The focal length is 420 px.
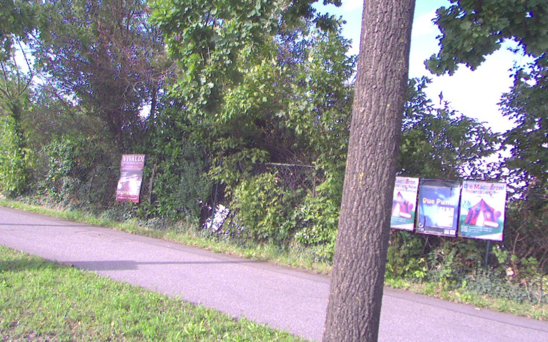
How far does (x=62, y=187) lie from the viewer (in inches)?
460

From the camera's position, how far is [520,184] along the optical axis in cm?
712

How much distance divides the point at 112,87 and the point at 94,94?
0.52 meters

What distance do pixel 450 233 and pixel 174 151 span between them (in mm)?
6174

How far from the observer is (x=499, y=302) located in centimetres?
621

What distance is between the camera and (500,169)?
288 inches

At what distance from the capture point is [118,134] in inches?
460

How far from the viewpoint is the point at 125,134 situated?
12.1 metres

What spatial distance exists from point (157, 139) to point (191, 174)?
175 cm

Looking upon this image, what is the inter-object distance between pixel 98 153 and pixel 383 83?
10580 mm

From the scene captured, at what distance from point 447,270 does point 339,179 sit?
7.57 ft

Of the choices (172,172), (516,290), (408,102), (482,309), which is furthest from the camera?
(172,172)

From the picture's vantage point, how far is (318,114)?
8059mm

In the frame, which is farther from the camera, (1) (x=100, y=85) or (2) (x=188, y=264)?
(1) (x=100, y=85)

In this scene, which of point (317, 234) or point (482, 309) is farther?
point (317, 234)

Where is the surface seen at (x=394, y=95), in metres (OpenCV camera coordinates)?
(0.62, -0.37, 2.27)

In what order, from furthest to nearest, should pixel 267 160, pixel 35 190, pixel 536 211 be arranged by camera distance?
1. pixel 35 190
2. pixel 267 160
3. pixel 536 211

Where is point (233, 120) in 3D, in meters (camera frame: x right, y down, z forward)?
(-0.86, -1.01, 8.85)

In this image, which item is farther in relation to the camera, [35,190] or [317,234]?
[35,190]

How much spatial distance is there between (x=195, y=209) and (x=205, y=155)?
4.34ft

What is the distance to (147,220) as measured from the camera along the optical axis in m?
10.0

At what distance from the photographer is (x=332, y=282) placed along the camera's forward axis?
21.8ft

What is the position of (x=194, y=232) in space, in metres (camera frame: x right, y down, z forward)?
(-1.78, 1.32, 9.17)
